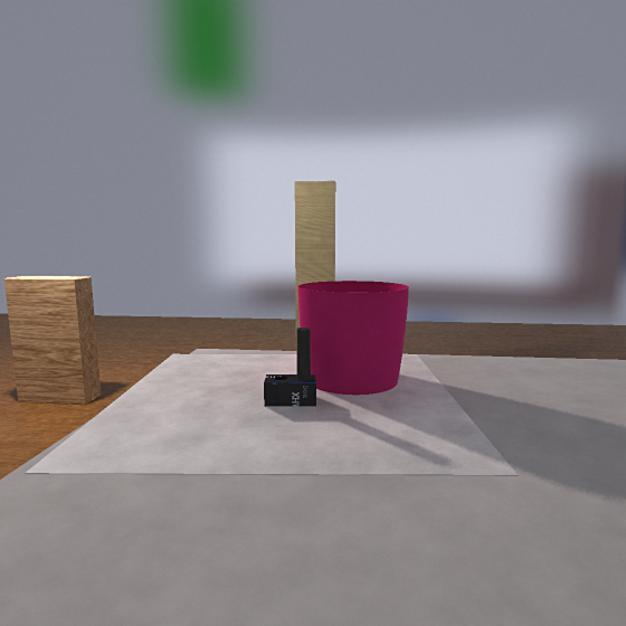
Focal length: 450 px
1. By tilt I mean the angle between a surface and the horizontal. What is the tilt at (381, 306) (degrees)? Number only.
88
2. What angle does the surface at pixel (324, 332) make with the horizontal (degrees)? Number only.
86
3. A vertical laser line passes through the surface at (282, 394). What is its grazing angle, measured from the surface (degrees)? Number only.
0
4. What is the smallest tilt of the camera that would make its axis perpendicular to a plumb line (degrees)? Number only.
10
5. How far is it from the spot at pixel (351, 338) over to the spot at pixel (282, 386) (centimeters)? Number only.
12
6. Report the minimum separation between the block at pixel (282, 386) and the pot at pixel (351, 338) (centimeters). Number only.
2
